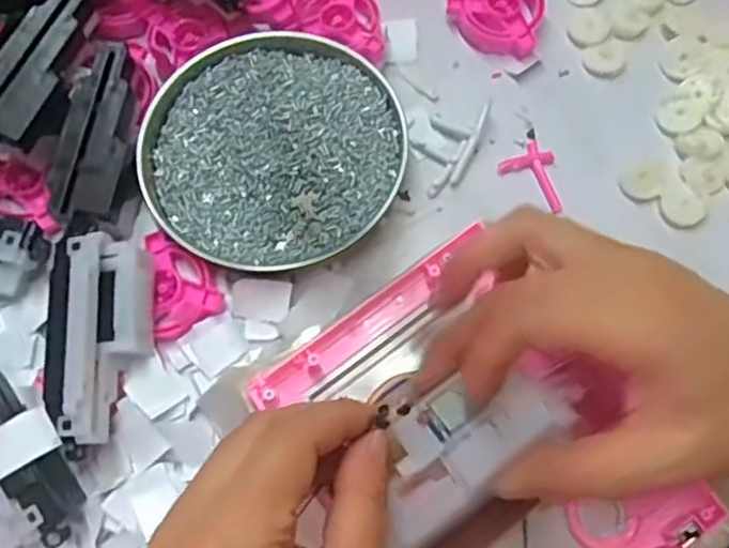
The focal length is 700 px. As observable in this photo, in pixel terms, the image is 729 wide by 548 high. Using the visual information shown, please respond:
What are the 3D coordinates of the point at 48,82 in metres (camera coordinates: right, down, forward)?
(-0.160, -0.097, 0.355)

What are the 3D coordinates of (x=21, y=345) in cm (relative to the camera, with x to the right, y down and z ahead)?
(-17.1, 3.5, 35.0)

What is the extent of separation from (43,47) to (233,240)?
0.137m

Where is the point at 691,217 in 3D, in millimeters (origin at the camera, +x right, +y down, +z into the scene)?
(171, -29, 368)

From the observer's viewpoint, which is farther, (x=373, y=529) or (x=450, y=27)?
(x=450, y=27)

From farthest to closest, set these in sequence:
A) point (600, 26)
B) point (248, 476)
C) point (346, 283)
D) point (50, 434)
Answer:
point (600, 26)
point (346, 283)
point (50, 434)
point (248, 476)

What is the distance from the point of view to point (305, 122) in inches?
14.98

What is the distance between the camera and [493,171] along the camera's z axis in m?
0.383

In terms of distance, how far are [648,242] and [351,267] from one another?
155mm

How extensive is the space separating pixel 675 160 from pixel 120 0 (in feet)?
1.056

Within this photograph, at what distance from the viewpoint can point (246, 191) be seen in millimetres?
375

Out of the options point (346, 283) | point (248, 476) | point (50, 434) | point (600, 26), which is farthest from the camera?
point (600, 26)

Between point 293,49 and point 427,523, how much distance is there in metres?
0.260

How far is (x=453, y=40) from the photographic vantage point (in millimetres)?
410

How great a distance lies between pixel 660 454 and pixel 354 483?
0.102 metres

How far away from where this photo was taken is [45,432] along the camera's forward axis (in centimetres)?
31.0

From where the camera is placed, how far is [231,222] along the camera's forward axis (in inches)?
14.49

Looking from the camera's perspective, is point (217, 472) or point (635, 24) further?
point (635, 24)

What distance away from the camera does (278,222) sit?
0.370 metres

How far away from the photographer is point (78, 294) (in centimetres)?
31.8

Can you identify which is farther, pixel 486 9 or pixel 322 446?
pixel 486 9

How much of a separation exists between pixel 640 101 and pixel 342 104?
0.545 feet

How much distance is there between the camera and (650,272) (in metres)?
0.250
